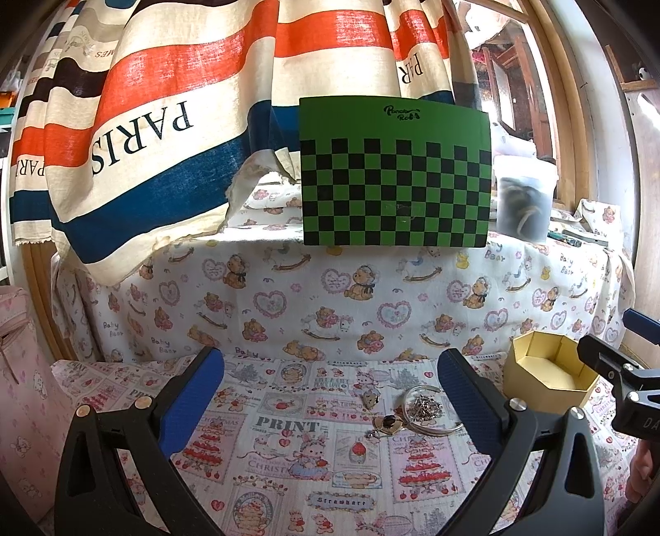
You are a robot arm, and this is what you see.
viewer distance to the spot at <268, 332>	0.28 meters
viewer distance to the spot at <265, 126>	0.20 meters
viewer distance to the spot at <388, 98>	0.17 meters
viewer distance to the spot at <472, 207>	0.20 meters
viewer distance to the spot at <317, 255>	0.24 meters
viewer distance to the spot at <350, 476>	0.14 meters
